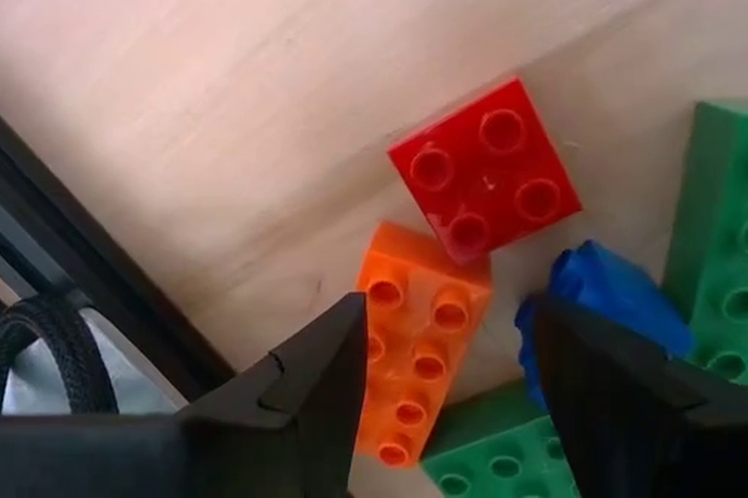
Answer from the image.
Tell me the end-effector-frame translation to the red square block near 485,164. Right 0.8 cm / up 3.4 cm / forward 0.6 cm
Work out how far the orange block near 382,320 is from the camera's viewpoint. 12.2 cm
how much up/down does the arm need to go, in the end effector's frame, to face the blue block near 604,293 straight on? Up 0.7 cm
